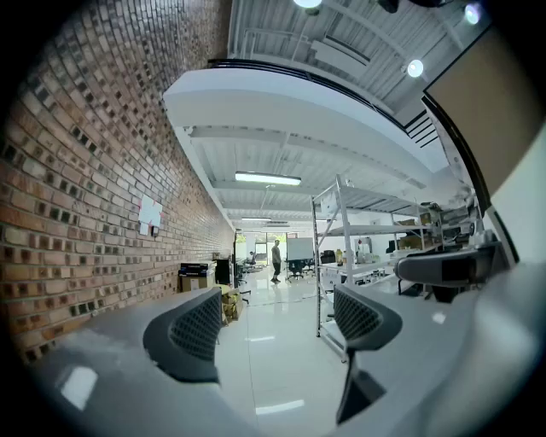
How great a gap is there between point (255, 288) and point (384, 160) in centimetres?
437.1

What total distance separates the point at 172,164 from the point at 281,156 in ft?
5.53

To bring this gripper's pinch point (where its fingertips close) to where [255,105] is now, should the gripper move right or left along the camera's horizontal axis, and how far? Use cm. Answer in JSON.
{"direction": "left", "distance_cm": 19.3}

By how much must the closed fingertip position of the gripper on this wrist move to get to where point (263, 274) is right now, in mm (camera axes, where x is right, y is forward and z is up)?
(-513, 4688, -1985)

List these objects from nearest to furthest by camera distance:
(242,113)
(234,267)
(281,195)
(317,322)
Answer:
(242,113) < (317,322) < (234,267) < (281,195)

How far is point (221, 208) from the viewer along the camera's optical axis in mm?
3674

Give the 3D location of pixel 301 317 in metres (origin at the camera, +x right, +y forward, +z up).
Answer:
(0.469, 2.044, -1.756)

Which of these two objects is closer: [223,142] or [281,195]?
[223,142]

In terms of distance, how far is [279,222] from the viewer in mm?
4741

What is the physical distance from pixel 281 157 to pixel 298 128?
0.98 metres

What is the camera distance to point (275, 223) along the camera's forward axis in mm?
4719

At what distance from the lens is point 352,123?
106.7cm

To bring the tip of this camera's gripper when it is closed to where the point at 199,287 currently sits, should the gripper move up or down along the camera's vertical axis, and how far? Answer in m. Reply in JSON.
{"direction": "down", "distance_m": 0.728}

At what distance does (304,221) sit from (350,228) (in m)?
3.79

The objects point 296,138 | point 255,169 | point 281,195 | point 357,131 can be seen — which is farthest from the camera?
point 281,195

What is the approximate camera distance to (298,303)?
8.731 ft

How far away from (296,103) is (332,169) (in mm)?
1870

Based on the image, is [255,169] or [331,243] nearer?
[255,169]

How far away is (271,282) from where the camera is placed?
14.611ft

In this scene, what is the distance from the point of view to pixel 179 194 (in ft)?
4.34

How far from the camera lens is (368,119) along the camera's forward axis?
1019 millimetres

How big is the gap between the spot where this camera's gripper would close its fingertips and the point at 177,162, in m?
1.72

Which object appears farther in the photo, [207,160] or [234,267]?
[234,267]

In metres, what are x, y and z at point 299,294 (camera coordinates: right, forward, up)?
(0.615, 3.177, -1.962)

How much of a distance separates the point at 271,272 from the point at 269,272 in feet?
0.33

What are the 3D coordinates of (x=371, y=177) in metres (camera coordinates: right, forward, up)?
(2.324, 2.635, 1.081)

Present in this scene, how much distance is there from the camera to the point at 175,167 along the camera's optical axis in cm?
115.3
